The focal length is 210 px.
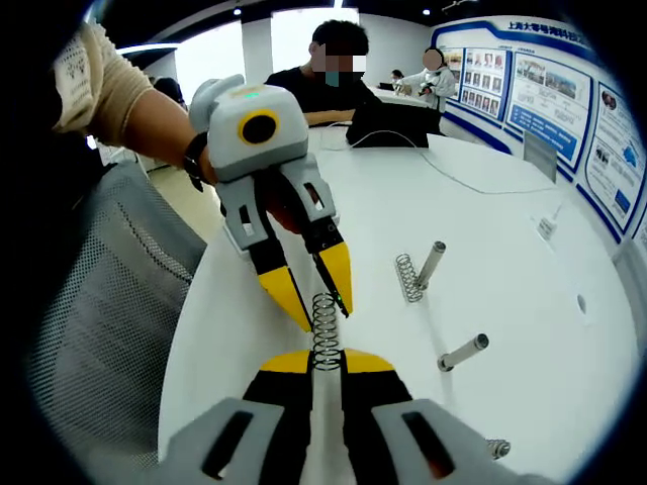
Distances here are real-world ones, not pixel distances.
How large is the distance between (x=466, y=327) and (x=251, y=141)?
0.797 feet

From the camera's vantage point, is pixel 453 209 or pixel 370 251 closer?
pixel 370 251

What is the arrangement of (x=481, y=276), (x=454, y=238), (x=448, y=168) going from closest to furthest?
1. (x=481, y=276)
2. (x=454, y=238)
3. (x=448, y=168)

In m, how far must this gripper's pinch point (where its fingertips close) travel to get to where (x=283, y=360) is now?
0.05

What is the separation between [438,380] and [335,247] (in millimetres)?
142

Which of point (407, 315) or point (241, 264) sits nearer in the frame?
point (407, 315)

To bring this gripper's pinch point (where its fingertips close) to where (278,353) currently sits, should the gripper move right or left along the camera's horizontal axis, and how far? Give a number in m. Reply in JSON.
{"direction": "left", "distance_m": 0.045}

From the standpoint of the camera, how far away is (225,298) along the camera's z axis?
0.20 metres

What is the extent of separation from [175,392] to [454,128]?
4051 millimetres

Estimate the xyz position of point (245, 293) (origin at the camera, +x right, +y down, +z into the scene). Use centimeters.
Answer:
(-8.3, 4.4, 20.2)

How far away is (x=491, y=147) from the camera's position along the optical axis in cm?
194.7

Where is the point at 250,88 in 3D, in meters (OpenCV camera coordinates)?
(-0.054, -0.112, 0.109)

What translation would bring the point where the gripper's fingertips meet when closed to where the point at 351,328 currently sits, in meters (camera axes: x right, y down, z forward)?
(0.017, 0.007, 0.050)

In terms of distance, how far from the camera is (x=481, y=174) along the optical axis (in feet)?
1.34

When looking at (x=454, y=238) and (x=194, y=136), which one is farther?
(x=454, y=238)

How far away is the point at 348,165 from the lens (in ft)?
1.30

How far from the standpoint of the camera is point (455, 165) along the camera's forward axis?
1.401 ft

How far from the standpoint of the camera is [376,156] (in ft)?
1.42

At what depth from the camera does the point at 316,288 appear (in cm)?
20.5

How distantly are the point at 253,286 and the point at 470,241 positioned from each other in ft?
0.92

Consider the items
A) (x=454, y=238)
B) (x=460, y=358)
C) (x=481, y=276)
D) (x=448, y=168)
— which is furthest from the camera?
(x=448, y=168)

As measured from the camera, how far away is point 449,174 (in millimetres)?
387

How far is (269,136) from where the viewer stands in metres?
0.13

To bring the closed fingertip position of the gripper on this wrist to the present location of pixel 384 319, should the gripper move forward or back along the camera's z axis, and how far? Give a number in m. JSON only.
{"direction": "forward", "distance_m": 0.055}

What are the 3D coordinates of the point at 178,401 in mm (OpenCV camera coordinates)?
(-133, 136, 117)

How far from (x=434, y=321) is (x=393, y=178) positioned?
27.1cm

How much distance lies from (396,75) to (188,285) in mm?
3964
